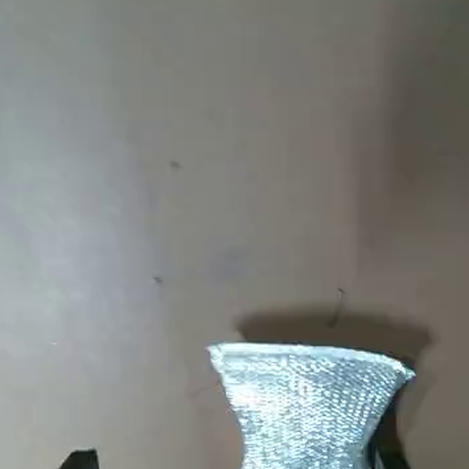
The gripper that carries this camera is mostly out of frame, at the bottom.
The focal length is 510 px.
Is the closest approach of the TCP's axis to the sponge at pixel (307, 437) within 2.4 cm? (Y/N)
N.
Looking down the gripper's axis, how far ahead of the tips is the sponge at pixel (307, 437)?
10.9 cm.
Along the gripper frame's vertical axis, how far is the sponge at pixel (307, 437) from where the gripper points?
Down by 4.1 cm.
